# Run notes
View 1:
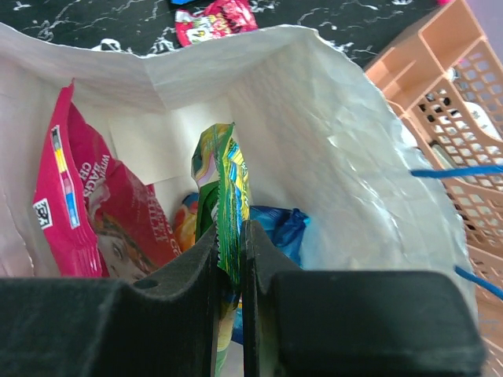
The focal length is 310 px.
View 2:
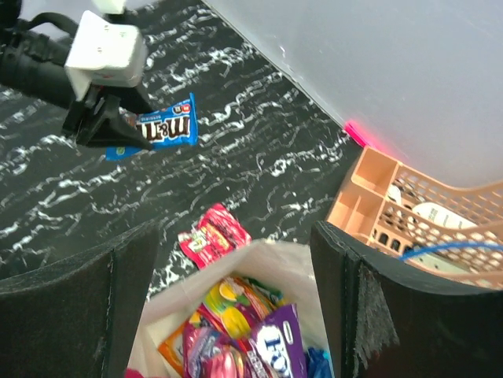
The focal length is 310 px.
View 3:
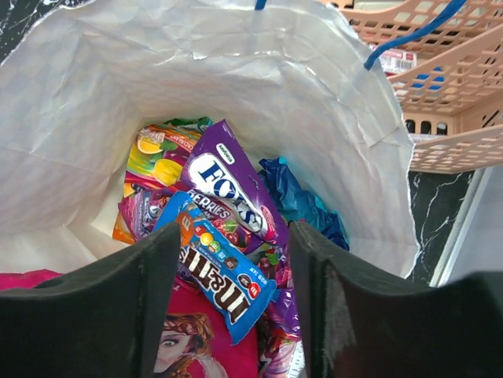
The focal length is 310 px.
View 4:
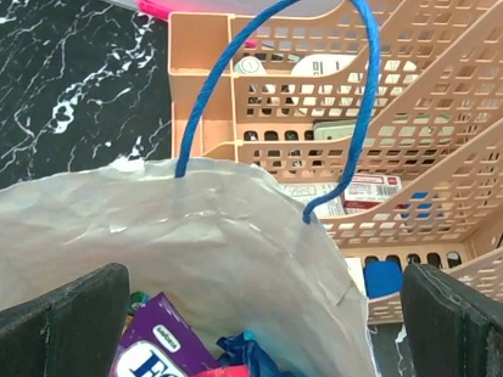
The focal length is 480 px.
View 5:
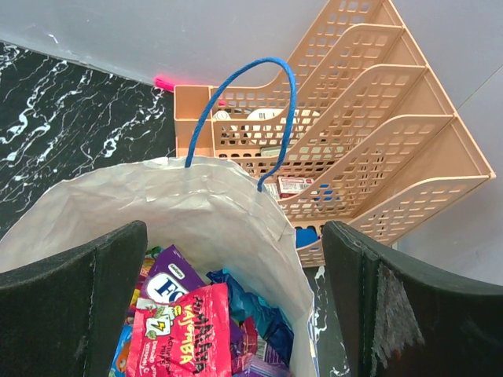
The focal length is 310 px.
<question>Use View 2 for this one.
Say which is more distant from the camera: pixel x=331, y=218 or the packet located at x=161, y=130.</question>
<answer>pixel x=331, y=218</answer>
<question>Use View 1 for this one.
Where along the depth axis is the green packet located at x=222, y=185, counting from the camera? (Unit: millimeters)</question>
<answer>147 mm</answer>
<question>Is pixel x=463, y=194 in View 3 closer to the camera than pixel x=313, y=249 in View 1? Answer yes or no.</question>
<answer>no</answer>
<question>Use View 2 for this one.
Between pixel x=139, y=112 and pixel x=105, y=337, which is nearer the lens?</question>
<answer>pixel x=105, y=337</answer>
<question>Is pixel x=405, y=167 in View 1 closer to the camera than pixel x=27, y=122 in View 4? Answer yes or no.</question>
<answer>yes</answer>
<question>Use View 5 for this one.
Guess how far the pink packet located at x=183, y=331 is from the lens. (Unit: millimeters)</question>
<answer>305 mm</answer>
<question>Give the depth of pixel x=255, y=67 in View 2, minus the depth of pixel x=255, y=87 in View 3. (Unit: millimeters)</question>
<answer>478 mm</answer>
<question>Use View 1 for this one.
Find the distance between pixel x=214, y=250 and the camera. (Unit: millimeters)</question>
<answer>106 mm</answer>
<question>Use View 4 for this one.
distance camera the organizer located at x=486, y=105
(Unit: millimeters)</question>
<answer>425 mm</answer>
